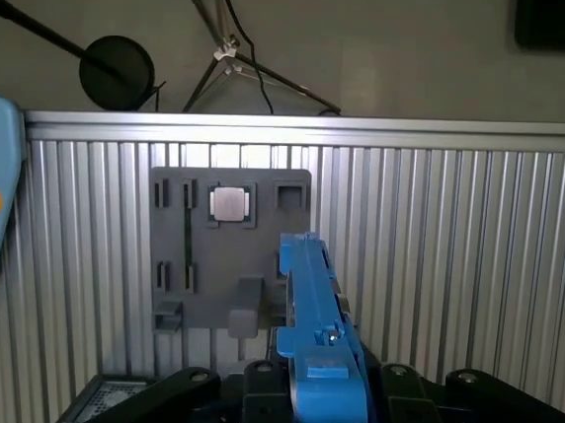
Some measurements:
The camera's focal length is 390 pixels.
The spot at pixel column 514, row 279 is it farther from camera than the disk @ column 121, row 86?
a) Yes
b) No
b) No
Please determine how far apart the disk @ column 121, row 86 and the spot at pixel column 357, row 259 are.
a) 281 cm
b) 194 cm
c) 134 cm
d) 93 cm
d) 93 cm
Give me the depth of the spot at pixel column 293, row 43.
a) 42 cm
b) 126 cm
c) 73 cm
b) 126 cm
